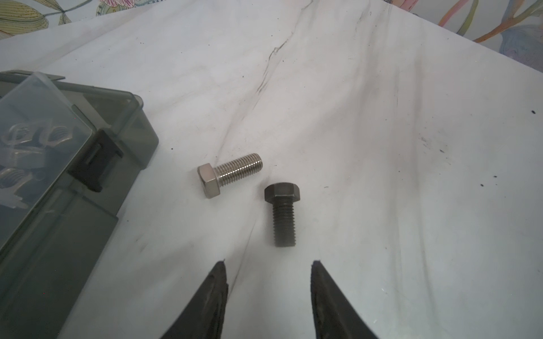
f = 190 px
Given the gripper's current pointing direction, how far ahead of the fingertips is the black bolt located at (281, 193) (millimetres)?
Roughly 49 mm ahead of the tips.
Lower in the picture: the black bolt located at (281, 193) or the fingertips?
In the picture, the fingertips appear lower than the black bolt located at (281, 193).
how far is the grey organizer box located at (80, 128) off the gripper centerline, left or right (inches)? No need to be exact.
6 in left or so.
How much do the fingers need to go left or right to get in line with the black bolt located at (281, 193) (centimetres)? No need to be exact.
1 cm right or so.
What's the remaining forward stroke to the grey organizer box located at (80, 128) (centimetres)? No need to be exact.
Estimated 10 cm.
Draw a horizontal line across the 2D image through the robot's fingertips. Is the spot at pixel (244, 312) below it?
Yes.
